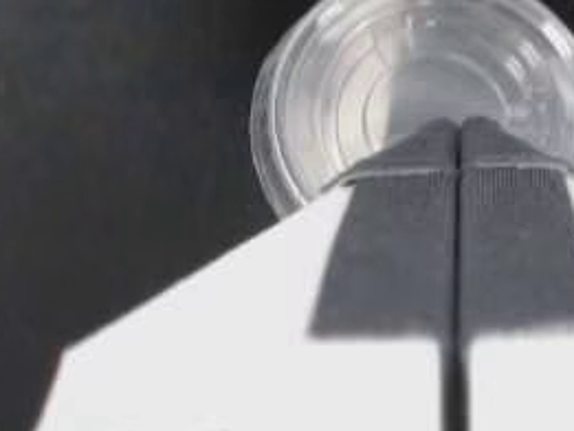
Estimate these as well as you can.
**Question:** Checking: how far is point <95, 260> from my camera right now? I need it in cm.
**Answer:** 20.6 cm from the camera.

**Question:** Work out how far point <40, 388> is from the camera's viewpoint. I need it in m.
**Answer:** Maybe 0.201 m.

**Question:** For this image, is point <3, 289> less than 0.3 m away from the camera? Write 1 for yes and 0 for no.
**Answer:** 1

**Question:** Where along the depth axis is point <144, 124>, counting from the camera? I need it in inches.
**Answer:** Somewhere near 8.3 in.

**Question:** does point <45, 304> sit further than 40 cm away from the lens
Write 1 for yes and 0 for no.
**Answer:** 0

